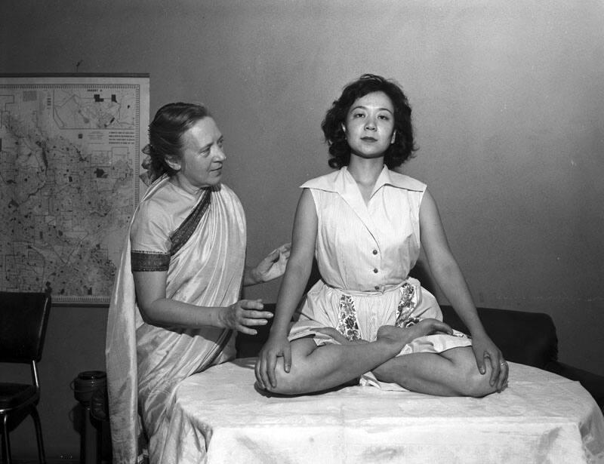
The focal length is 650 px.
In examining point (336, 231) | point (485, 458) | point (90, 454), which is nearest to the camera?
point (485, 458)

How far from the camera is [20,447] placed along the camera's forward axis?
3721 mm

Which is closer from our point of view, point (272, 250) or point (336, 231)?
point (336, 231)

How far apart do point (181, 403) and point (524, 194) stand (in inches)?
91.0

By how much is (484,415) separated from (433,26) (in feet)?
7.56

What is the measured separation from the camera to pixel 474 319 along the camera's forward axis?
2125 mm

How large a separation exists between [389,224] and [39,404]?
2440 millimetres

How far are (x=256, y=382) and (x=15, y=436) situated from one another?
237 cm

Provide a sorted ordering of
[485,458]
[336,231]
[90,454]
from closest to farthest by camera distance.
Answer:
1. [485,458]
2. [336,231]
3. [90,454]

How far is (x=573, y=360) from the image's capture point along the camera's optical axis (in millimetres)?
3518

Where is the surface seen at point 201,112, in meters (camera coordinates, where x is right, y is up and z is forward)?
(-0.39, 0.46, 2.51)

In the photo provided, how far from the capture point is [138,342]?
245 cm

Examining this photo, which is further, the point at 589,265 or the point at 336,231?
the point at 589,265

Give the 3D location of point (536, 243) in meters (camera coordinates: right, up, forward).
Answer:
(1.25, -0.06, 3.49)

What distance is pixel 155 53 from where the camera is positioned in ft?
11.4

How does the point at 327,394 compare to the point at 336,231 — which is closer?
the point at 327,394

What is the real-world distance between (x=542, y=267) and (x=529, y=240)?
0.16 metres

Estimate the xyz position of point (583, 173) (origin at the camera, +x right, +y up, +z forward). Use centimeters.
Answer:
(149, 31, 347)

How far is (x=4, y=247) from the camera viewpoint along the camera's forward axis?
142 inches

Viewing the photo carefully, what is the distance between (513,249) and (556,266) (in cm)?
25

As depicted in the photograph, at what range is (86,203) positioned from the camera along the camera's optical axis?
11.7 feet

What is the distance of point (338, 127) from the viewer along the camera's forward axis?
258 centimetres

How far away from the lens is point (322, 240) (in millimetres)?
2404
